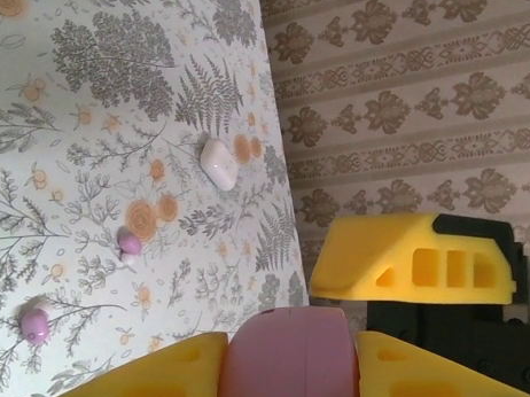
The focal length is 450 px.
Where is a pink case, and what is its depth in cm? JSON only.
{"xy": [289, 382], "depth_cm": 6.8}
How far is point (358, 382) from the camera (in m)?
0.070
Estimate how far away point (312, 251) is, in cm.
79.4
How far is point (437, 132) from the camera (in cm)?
68.0
